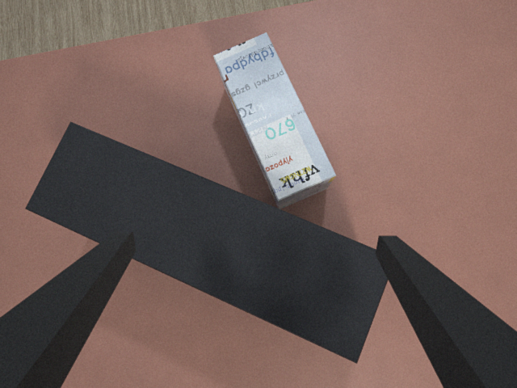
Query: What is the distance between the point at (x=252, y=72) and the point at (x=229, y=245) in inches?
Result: 4.9
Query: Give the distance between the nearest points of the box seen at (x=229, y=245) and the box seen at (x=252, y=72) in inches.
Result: 0.3
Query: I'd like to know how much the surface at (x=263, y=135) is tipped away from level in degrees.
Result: 0
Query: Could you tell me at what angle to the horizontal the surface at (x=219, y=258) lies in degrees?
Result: 0
